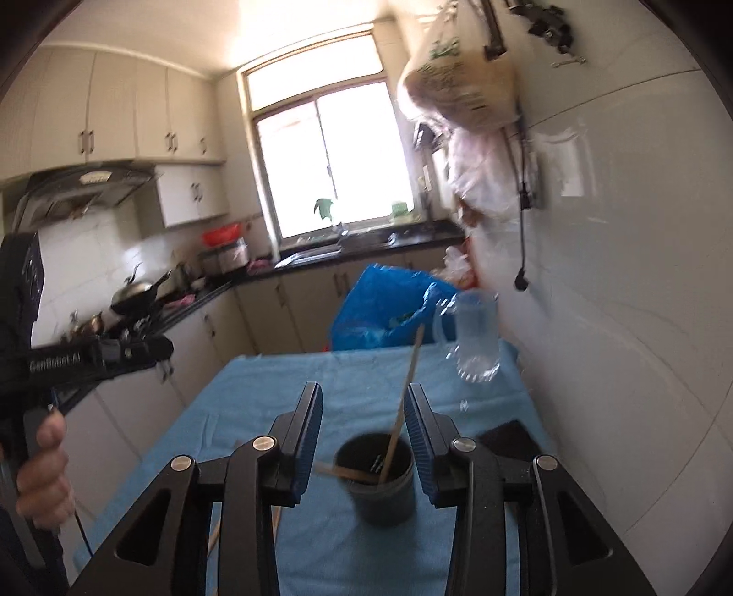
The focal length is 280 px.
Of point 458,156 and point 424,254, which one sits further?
point 424,254

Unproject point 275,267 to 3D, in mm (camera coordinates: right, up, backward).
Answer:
(-530, 313, -1671)

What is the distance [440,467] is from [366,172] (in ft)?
6.95

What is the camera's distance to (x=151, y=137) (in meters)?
1.06

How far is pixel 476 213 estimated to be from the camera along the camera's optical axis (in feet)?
3.10

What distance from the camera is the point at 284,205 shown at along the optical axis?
81.91 inches

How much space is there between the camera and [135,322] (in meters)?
1.07

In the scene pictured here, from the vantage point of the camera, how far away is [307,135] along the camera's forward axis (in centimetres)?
181.2

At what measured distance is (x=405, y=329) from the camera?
2.207ft

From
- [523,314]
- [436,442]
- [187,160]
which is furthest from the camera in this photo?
[187,160]

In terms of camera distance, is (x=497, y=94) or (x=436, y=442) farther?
(x=497, y=94)

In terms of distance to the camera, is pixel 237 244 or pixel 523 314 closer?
pixel 523 314

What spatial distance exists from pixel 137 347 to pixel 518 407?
0.48m

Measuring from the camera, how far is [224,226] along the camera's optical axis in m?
2.08

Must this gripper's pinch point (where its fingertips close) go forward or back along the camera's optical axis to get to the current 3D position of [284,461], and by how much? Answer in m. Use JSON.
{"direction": "back", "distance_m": 0.060}

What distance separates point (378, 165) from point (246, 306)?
4.465 feet

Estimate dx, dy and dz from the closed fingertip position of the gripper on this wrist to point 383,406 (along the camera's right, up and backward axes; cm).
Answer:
(3.7, -11.5, -33.3)

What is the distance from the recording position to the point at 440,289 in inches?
30.82

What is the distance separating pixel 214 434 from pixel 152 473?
159 millimetres

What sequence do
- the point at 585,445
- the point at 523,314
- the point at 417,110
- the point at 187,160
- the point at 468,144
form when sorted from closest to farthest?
the point at 585,445
the point at 417,110
the point at 468,144
the point at 523,314
the point at 187,160

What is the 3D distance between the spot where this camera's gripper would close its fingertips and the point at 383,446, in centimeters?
18.6

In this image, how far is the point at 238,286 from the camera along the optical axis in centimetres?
168.4

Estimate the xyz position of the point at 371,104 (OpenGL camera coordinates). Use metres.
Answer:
(0.075, 1.569, -1.641)

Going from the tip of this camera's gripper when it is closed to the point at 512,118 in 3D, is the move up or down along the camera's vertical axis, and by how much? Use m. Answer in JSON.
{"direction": "up", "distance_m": 0.411}

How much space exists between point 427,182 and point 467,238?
60.8 centimetres

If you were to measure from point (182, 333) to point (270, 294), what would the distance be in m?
0.61

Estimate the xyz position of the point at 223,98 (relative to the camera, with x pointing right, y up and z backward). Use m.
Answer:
(-1.163, 1.850, -1.616)
